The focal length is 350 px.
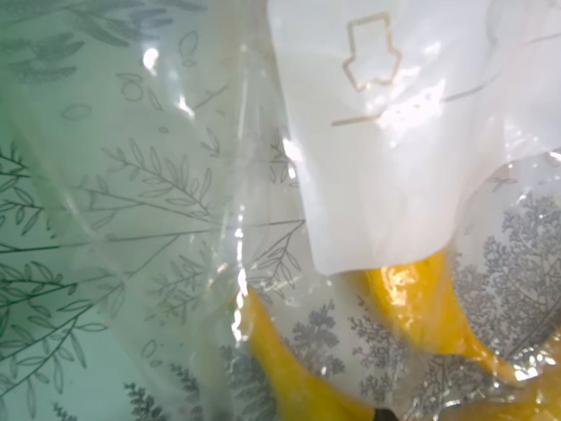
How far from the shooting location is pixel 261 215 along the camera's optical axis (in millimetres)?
115

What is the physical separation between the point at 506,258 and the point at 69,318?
0.151 meters

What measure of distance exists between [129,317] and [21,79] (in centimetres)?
7.1

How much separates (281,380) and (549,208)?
0.125 meters

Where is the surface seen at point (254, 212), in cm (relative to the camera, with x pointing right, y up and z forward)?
(-0.8, -0.1, 11.5)

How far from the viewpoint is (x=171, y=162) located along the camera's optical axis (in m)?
0.112

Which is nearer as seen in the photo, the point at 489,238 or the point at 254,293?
the point at 254,293

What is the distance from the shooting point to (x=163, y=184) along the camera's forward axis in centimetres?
11.0

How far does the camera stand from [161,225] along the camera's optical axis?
0.108 metres

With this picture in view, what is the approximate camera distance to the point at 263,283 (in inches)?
4.42

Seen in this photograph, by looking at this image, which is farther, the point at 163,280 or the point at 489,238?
the point at 489,238

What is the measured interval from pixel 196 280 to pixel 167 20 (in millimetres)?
78

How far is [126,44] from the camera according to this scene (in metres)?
0.114

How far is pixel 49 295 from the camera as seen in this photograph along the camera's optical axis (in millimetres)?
99

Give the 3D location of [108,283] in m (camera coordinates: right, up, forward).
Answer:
(-0.049, -0.020, 0.103)

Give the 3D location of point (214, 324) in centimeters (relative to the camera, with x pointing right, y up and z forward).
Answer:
(-2.0, -3.3, 10.7)

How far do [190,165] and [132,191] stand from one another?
19mm

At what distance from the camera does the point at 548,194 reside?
139 mm

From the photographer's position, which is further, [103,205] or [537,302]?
[537,302]

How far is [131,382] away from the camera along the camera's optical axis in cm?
10.0
